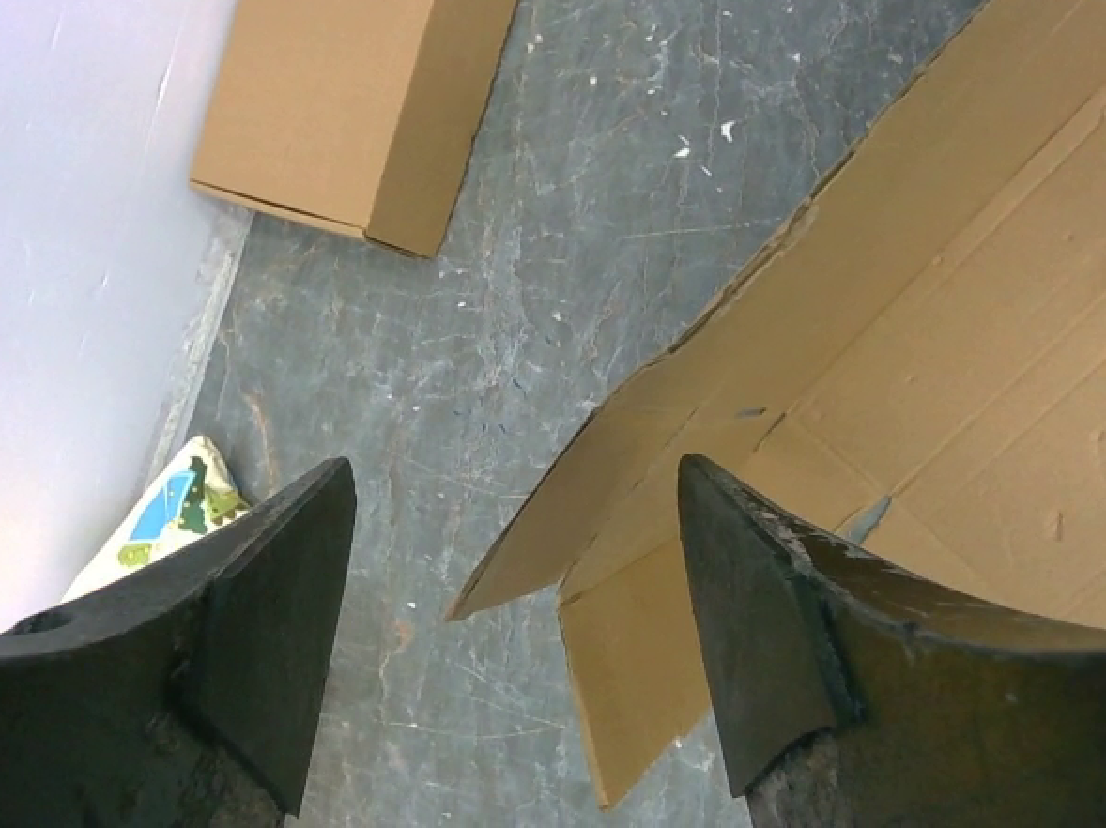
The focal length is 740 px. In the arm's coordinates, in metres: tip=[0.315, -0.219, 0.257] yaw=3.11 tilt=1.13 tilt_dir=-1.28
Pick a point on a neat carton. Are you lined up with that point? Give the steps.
Neat carton: pixel (368, 30)
Going straight down, the gripper lands at: (789, 476)
Gap right in the image ≈ -0.205 m
Gap up in the image ≈ 0.264 m
Image right, in the arm's axes = (cos(yaw), sin(yaw)) = (cos(3.11), sin(3.11)) = (-1.000, 0.032)
Image up, in the arm's axes = (-sin(yaw), cos(yaw)) = (-0.032, -1.000)
Move = gap right × image right + gap up × image up = -0.205 × (-1.000, 0.032) + 0.264 × (-0.032, -1.000) = (0.197, -0.271) m
New position = tip + move = (0.315, -0.219) + (0.197, -0.271) = (0.512, -0.490) m
Distance to move = √(0.197² + (-0.271)²) = 0.335 m
Lined up (within 0.02 m)? 0.335 ≥ 0.02, so no
